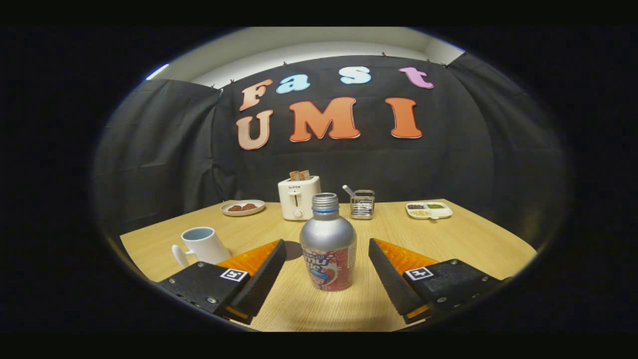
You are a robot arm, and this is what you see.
How wide do my fingers need to spread to hold the aluminium juice bottle?
2.7 inches.
What is the depth value of the white mug?
7.8 inches.
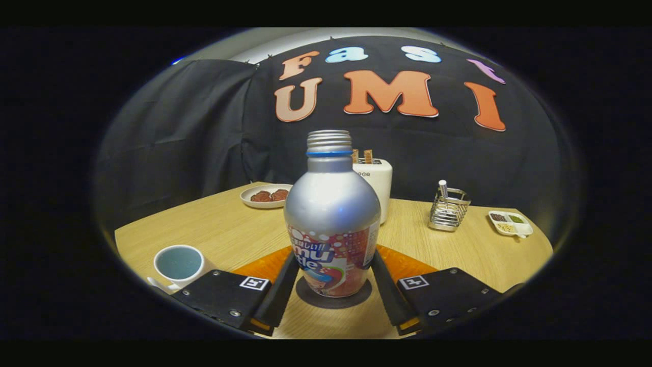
How wide do my fingers need to spread to hold the silver bottle?
2.4 inches.
What is the depth value of the orange mat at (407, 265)?
3.9 inches.
